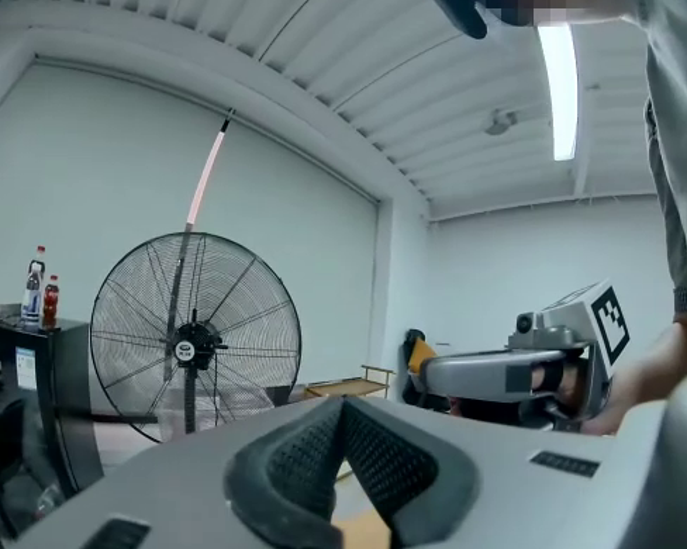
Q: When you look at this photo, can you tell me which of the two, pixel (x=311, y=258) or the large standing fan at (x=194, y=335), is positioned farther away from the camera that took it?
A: pixel (x=311, y=258)
